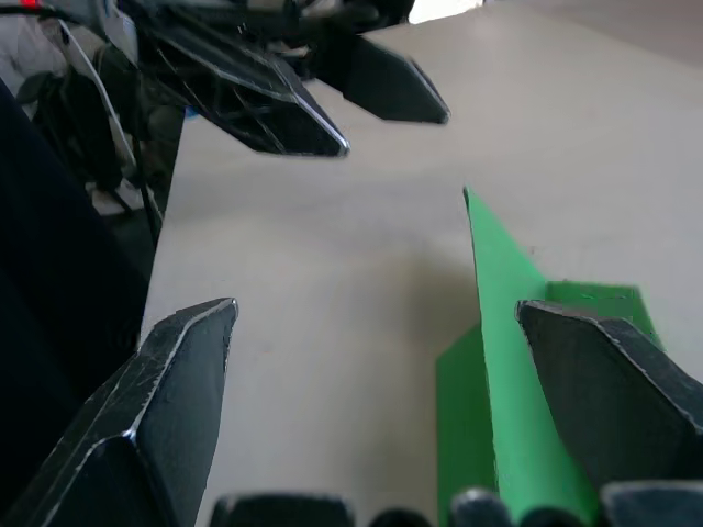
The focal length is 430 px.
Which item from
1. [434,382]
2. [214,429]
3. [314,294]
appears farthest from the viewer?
[314,294]

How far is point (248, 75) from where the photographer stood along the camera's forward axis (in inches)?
5.02

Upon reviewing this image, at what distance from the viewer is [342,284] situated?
0.659 feet

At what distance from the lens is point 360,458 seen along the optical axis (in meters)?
0.14

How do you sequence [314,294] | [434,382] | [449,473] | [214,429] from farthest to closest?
[314,294] > [434,382] > [449,473] > [214,429]

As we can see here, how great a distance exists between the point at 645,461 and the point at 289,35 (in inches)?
5.77

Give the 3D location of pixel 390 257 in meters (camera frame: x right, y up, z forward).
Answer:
(0.019, 0.001, 0.210)

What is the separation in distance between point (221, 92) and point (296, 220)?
11.8 cm

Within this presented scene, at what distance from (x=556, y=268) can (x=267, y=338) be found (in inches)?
4.94

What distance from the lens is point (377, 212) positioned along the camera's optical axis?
23.8 cm

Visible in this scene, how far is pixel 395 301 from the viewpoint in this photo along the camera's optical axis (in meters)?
0.19

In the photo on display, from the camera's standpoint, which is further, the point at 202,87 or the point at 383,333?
the point at 383,333

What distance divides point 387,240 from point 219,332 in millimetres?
140

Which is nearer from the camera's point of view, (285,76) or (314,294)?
(285,76)

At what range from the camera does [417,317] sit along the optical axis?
179 mm

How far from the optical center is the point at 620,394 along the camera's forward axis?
67 mm

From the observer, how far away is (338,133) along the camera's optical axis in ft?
0.43

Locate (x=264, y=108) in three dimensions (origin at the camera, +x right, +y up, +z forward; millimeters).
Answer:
(-27, 46, 130)

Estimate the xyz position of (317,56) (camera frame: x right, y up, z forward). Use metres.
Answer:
(-0.012, 0.073, 0.154)

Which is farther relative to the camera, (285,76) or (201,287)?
(201,287)

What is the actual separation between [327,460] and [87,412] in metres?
0.09

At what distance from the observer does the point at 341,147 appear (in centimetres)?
13.1
